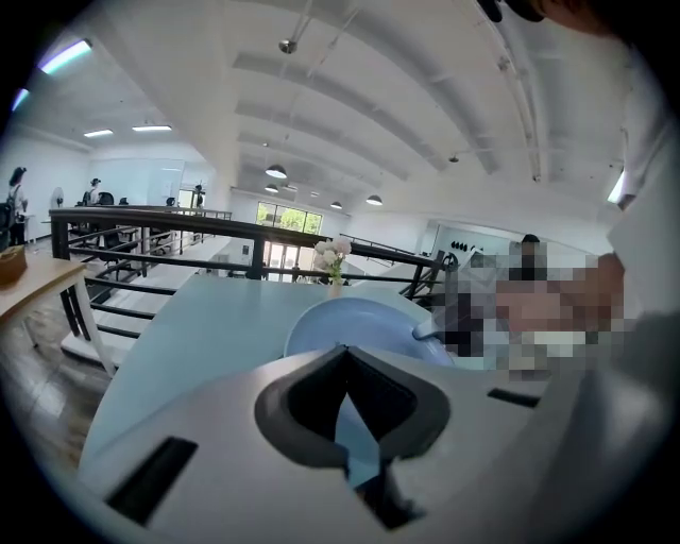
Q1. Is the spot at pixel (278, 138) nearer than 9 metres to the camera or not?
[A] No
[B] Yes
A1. B

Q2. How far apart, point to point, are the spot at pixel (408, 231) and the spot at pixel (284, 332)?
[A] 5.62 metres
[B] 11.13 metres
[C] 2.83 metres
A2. A

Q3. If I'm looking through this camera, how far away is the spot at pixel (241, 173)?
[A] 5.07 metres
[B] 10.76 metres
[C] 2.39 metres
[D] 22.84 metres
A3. A

